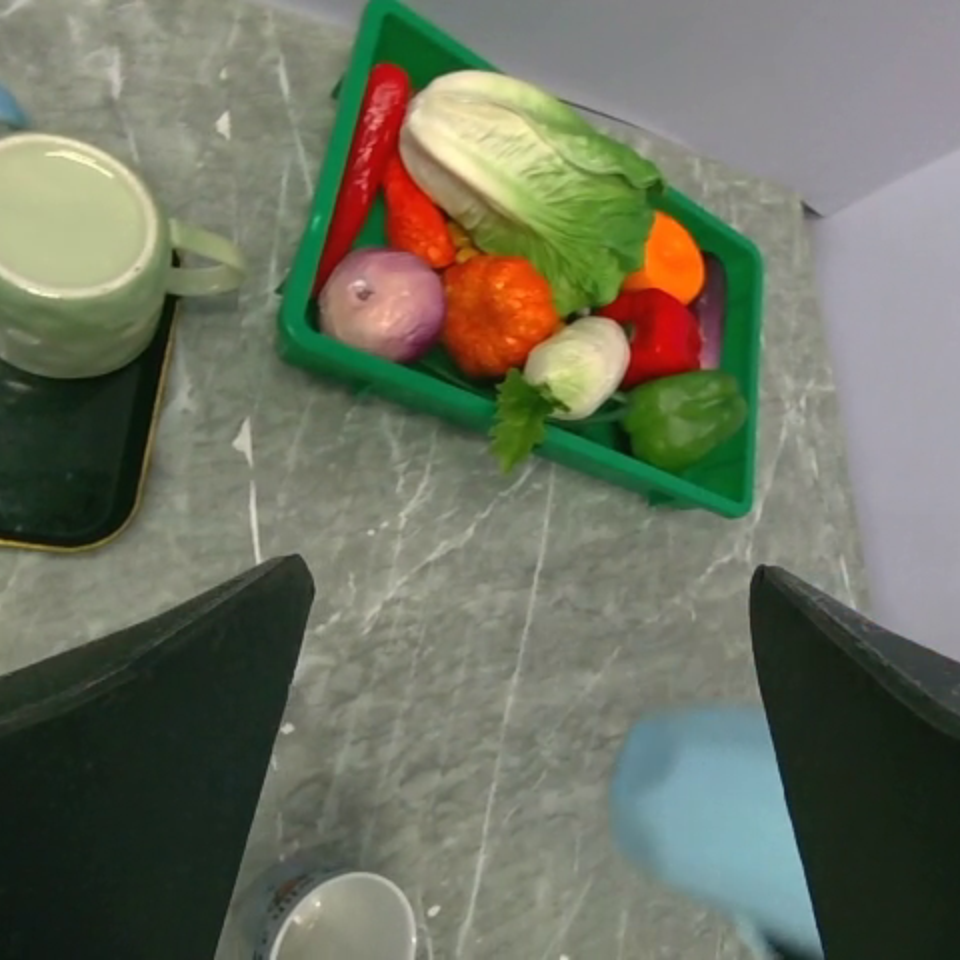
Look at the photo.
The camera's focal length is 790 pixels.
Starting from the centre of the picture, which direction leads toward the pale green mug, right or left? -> Left.
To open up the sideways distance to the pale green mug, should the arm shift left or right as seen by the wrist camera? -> Right.
